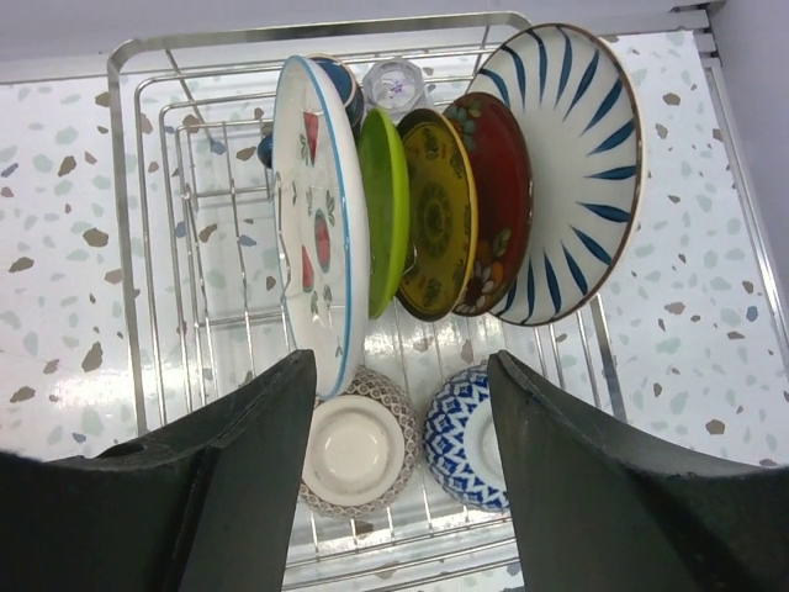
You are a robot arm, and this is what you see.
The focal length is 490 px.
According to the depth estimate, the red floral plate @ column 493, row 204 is 13.2 inches from the camera.
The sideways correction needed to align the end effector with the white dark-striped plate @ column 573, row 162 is 4.3 inches right.
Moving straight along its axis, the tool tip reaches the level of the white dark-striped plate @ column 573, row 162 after 7.3 inches.
